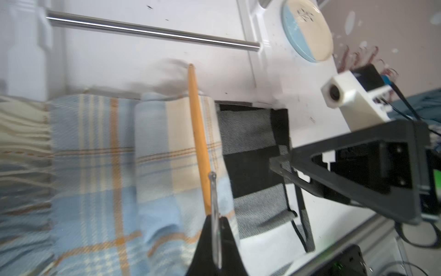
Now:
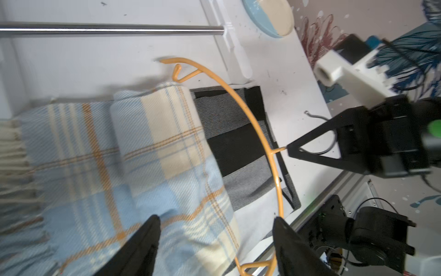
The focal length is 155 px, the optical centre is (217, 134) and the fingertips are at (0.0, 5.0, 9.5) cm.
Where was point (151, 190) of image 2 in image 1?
[156, 200]
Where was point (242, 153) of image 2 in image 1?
[258, 177]
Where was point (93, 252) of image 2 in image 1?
[90, 252]
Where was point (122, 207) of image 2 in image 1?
[126, 210]
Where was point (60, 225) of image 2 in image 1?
[65, 216]
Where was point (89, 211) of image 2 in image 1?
[95, 207]
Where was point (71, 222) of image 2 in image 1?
[75, 215]
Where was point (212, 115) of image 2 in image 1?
[233, 131]
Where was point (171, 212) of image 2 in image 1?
[172, 227]
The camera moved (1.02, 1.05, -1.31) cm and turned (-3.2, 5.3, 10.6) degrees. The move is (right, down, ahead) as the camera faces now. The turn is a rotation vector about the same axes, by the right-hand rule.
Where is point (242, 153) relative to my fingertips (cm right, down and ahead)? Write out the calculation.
Same point in image 1: (258, 177)
Lens distortion: small
Without the rotation = (258, 177) rotated by (3.2, -5.3, -10.6) degrees = (249, 160)
Disparity in x = 249 − 242 = 7 px, too small to triangulate
Depth by eye ≈ 32.0 cm
Right of the camera ≈ 5.1 cm
Down from the camera ≈ 3.7 cm
Offset = (right, down, depth) − fingertips = (5.1, 3.7, 32.0) − (0.0, 5.0, 9.5) = (5.1, -1.3, 22.5) cm
Would closing now pinch that exact spot? no
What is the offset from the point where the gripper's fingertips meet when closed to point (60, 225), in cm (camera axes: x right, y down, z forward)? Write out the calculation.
Same point in image 1: (65, 216)
Lens distortion: small, but non-square pixels can throw off triangulation
Depth by eye ≈ 17.0 cm
Right of the camera ≈ -17.3 cm
Down from the camera ≈ 9.3 cm
Offset = (right, down, depth) − fingertips = (-17.3, 9.3, 17.0) − (0.0, 5.0, 9.5) = (-17.3, 4.3, 7.5) cm
Would closing now pinch that exact spot? no
